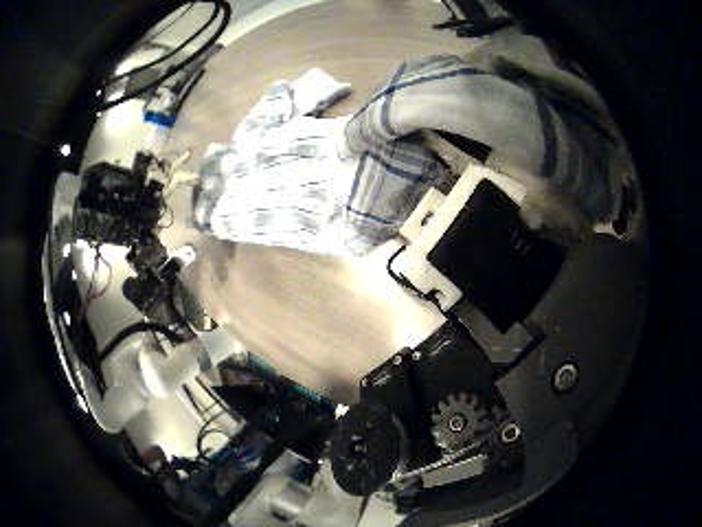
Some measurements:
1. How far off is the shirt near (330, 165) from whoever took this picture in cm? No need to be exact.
around 18 centimeters
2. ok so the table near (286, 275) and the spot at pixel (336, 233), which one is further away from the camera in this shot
the table near (286, 275)
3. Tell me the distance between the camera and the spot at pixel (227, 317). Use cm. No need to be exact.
around 31 centimeters
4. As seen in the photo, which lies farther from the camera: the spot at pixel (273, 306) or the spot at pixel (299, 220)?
the spot at pixel (273, 306)
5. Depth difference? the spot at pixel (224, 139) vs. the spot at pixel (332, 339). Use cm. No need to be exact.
around 4 centimeters
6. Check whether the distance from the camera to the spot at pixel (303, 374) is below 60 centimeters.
yes
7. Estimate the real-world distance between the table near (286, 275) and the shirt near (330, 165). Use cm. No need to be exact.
around 16 centimeters
